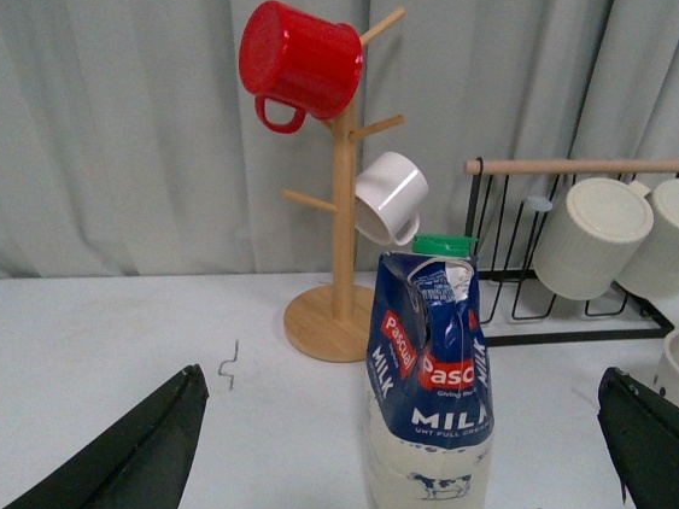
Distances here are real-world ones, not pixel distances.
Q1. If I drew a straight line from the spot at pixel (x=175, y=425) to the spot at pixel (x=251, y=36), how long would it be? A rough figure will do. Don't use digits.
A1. thirty-three centimetres

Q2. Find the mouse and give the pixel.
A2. mouse not found

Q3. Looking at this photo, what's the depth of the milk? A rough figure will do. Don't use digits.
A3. twenty-three centimetres

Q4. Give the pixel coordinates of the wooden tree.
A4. (x=344, y=214)

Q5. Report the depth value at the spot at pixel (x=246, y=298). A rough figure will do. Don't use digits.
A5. fifty-seven centimetres

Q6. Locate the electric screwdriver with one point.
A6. can't see any electric screwdriver

